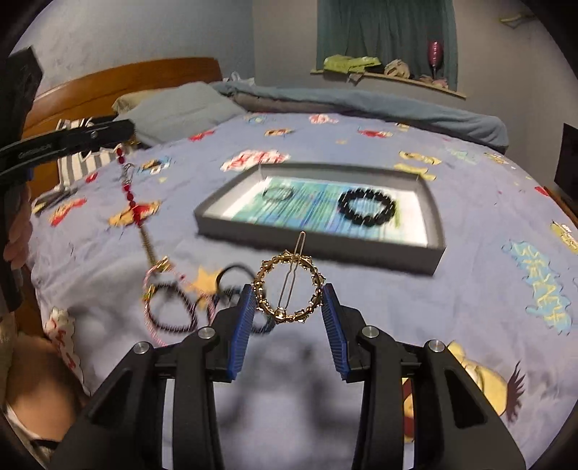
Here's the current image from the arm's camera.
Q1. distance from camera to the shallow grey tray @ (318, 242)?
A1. around 0.215 meters

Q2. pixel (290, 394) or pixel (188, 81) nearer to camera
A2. pixel (290, 394)

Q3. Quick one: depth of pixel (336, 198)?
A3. around 0.325 meters

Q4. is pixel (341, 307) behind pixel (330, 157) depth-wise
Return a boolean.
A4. false

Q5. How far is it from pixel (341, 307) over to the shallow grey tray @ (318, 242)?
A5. around 0.123 meters

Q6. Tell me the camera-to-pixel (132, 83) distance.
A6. around 0.838 meters

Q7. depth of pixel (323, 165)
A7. around 0.360 meters

